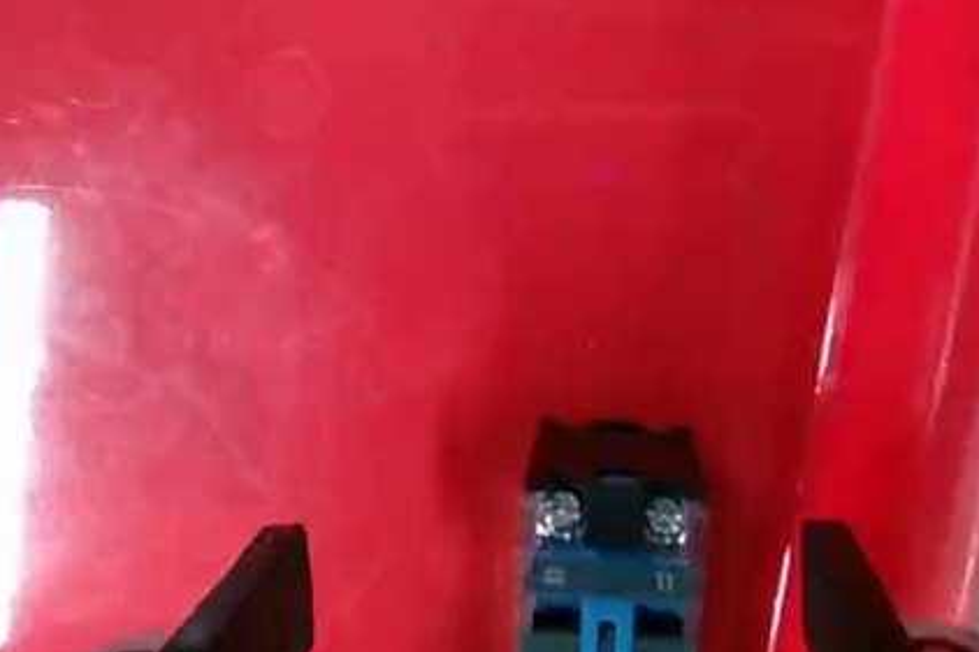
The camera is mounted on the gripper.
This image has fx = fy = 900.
Input: Compute the distance along the gripper's forward axis from the finger tips to the red tray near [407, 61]. Answer in cm.
Output: 2.2 centimeters.
Input: I need to point straight at the red tray. How much left/right, how much up/down? Answer in cm.
Output: Left 3.0 centimeters and up 8.3 centimeters.
